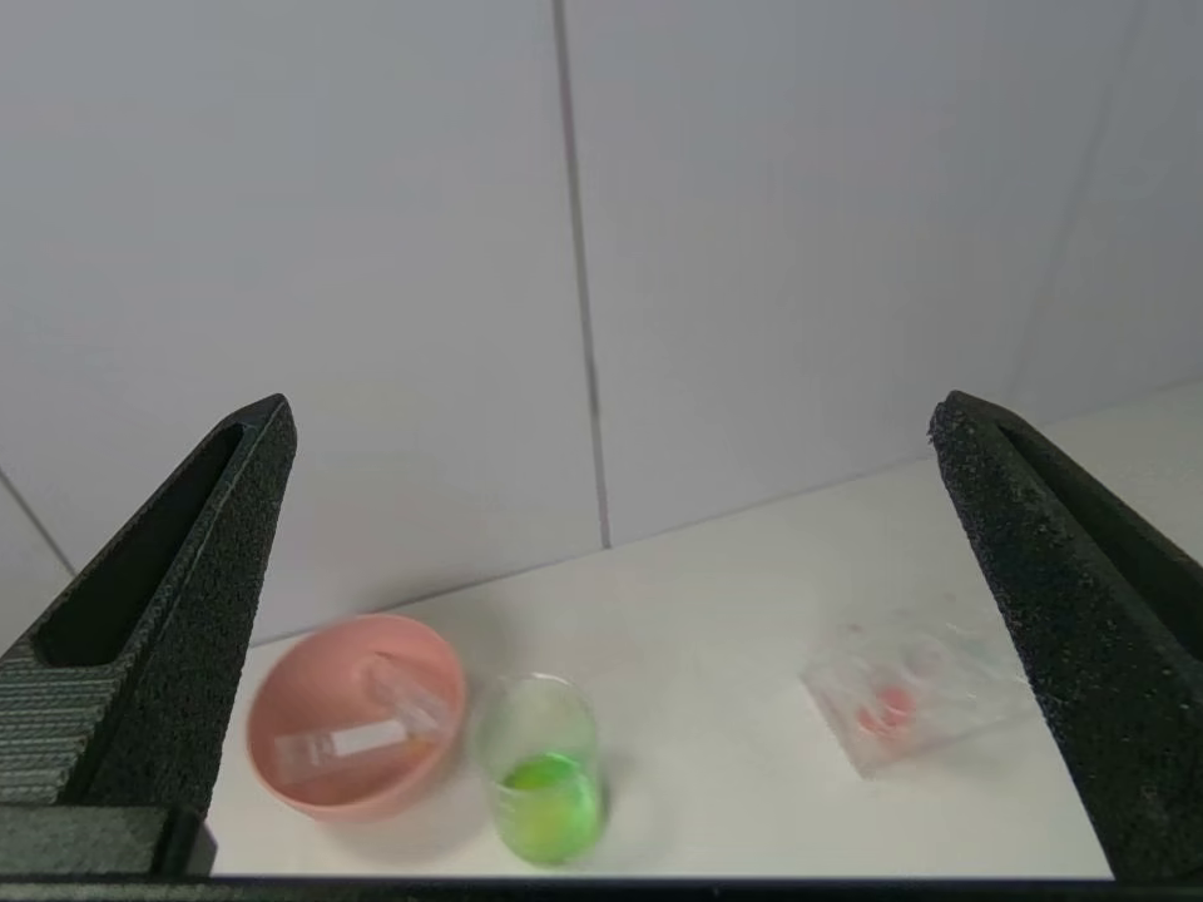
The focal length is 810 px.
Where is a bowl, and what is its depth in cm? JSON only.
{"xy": [291, 694], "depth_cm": 58.3}
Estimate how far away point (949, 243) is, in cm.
61.5
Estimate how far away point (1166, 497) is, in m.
0.698
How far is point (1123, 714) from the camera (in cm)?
7.9
